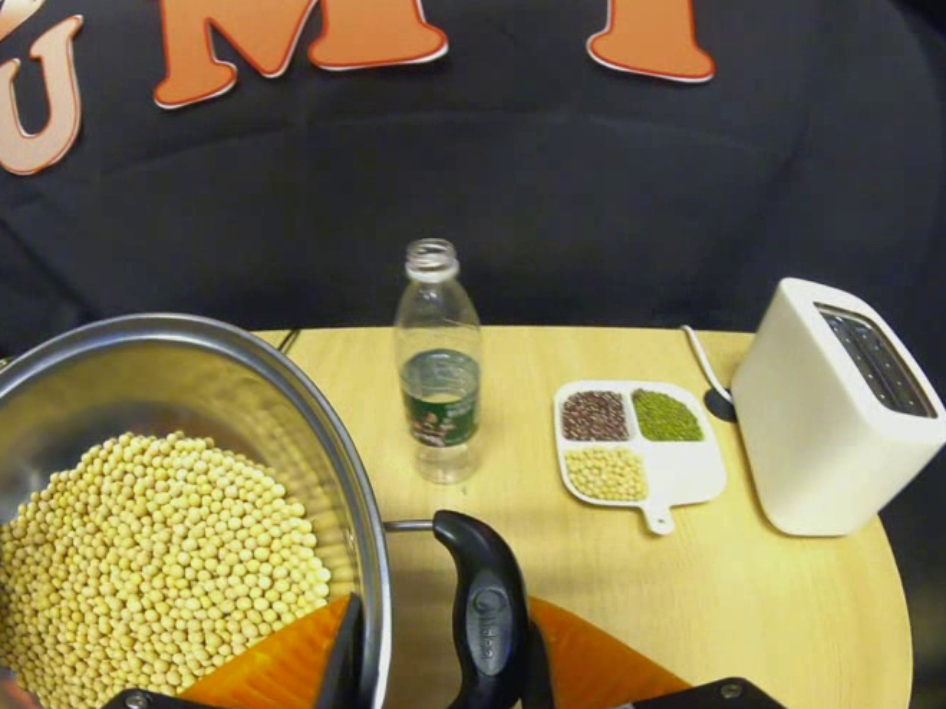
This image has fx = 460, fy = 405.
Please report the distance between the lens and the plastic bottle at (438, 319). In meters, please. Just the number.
0.265

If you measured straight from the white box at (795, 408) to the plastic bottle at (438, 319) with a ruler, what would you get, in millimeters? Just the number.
284

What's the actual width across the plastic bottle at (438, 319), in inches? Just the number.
2.1

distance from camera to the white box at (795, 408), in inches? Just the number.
10.6

